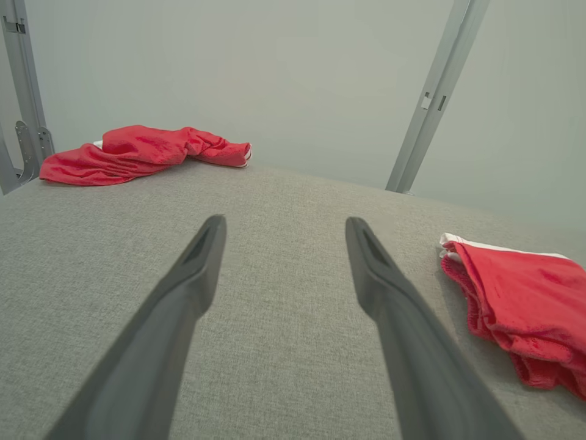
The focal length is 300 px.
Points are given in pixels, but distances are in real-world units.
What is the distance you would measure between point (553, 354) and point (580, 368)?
2.4 cm

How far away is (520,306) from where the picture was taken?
9.11 inches

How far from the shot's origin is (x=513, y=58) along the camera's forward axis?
2.178ft

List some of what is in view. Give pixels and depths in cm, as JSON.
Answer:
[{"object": "folded garment", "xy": [545, 311], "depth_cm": 22.9}]

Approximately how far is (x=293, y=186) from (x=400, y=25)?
0.477 metres

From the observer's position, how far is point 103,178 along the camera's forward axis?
353 mm

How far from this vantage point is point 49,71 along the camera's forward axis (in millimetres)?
685

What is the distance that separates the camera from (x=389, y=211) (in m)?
0.424

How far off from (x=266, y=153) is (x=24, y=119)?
0.669 metres

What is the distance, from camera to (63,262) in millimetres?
243

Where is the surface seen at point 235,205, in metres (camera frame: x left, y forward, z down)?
(0.070, 0.359, -0.018)

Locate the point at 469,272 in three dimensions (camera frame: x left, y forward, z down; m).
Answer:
(-0.150, 0.261, 0.045)

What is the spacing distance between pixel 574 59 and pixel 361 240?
2.982 feet

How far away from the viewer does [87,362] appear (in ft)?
0.606

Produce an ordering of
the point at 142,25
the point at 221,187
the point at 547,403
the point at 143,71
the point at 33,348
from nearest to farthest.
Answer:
1. the point at 33,348
2. the point at 547,403
3. the point at 221,187
4. the point at 142,25
5. the point at 143,71

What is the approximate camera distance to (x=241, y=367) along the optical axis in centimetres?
20.4

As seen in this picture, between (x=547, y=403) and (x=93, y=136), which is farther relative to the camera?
(x=93, y=136)

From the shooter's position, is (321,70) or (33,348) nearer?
(33,348)
